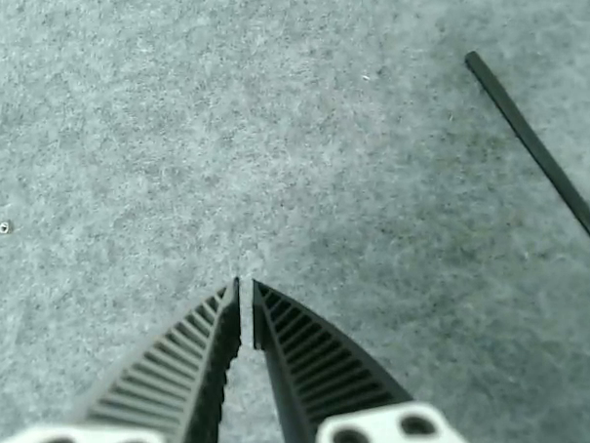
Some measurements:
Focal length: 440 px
> Find the depth of the spot at pixel (x=87, y=140). Tell me briefly.
The depth of the spot at pixel (x=87, y=140) is 206 mm.
> Find the depth of the spot at pixel (x=170, y=111). Tell me briefly.
The depth of the spot at pixel (x=170, y=111) is 200 mm.
> Find the depth of the spot at pixel (x=415, y=432). Tell me briefly.
The depth of the spot at pixel (x=415, y=432) is 76 mm.
> Find the depth of the spot at pixel (x=298, y=365). Tell me briefly.
The depth of the spot at pixel (x=298, y=365) is 95 mm.
> Find the depth of the spot at pixel (x=166, y=14). Tell me briefly.
The depth of the spot at pixel (x=166, y=14) is 213 mm.
